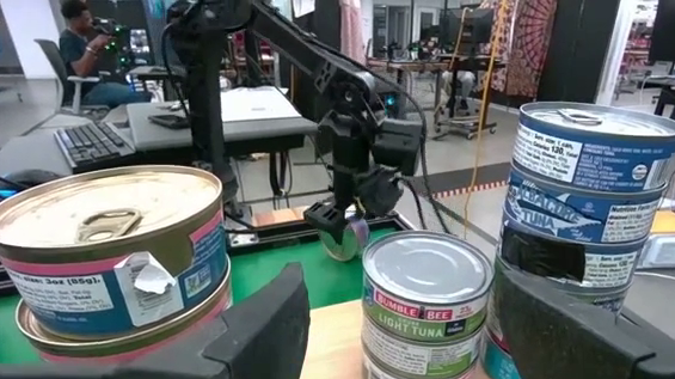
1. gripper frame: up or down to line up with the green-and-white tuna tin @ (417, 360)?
Down.
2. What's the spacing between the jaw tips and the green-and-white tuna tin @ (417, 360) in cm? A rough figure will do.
15 cm.
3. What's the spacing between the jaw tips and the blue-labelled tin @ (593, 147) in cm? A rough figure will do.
14 cm.
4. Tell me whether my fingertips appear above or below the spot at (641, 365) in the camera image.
Above.
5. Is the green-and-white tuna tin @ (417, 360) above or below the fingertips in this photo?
Below.
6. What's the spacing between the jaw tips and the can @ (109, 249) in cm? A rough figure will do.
10 cm.
